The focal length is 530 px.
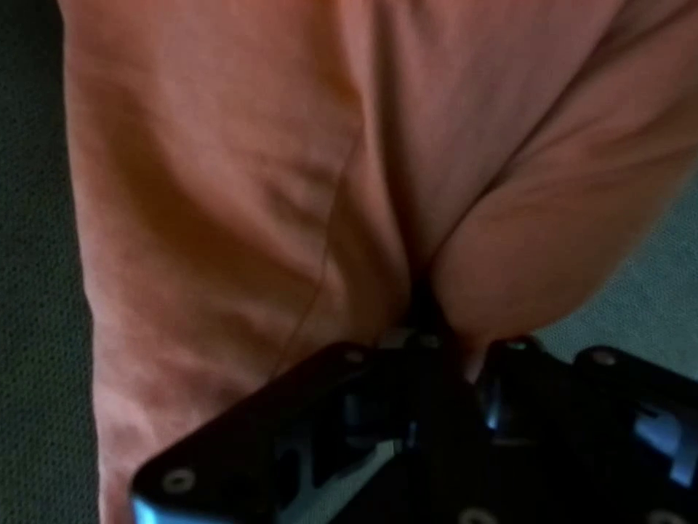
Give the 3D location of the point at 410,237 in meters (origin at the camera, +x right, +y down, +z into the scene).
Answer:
(0.018, -0.007, 0.154)

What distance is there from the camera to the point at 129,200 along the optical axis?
0.497 ft

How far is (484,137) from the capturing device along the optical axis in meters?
0.146

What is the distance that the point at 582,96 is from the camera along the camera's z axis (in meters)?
0.143

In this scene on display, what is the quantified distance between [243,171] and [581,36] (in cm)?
9.6

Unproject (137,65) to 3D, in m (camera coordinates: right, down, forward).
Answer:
(-0.061, -0.057, 0.154)

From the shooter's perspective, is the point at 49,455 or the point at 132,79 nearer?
the point at 132,79

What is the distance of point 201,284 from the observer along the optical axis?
14.8 centimetres

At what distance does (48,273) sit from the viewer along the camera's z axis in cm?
25.3

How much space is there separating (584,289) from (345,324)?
0.068m

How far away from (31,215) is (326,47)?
184 mm

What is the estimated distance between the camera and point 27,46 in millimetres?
269

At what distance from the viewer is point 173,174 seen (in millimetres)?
154

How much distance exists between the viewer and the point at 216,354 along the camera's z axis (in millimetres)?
146

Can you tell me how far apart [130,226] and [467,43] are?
0.104 metres

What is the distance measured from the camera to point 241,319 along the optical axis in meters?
0.147

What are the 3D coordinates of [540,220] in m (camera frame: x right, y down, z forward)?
(0.051, -0.011, 0.144)

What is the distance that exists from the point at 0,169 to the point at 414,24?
210mm

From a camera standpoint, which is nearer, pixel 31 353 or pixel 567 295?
pixel 567 295

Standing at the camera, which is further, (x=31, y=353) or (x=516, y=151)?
(x=31, y=353)

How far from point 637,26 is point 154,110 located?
0.133 meters
